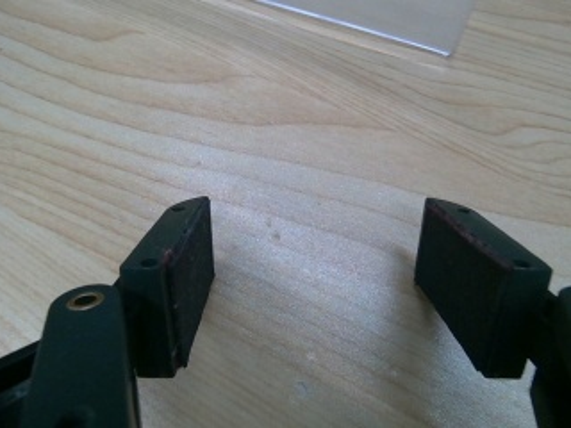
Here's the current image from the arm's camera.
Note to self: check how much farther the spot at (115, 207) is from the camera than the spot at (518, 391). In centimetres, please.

2.7 cm

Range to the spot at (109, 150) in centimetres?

13.4 cm

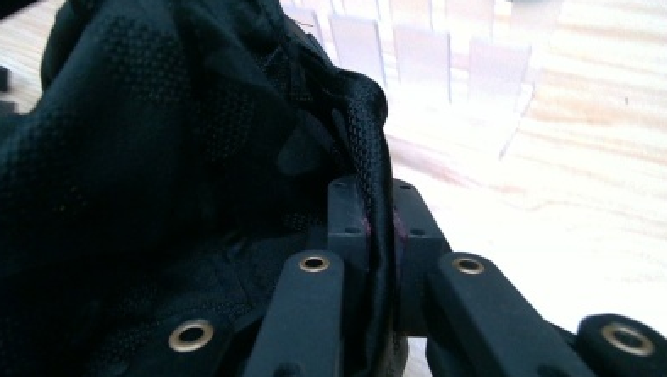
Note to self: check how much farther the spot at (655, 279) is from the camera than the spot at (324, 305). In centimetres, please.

9.2 cm

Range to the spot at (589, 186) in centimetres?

18.5 cm

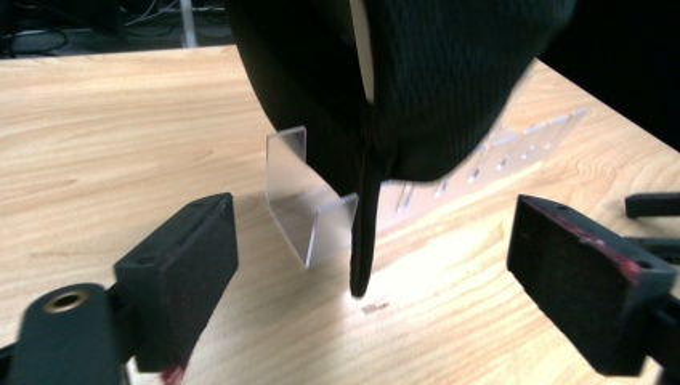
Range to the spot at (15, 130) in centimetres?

27.8 cm

